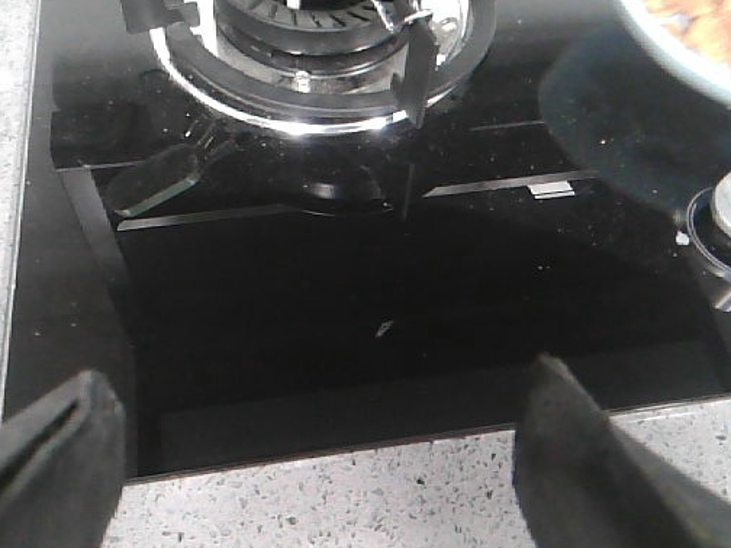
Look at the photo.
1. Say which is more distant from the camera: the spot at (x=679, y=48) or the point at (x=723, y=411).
The spot at (x=679, y=48)
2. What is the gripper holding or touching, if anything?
Nothing visible
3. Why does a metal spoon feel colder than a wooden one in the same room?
Metal conducts heat away from your hand faster than wood does.
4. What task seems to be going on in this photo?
The robot seems to be working at a gas stove, perhaps cooking or cleaning, but the exact task isn't clear.
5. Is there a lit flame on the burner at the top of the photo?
No, there is no flame visible on the burner.
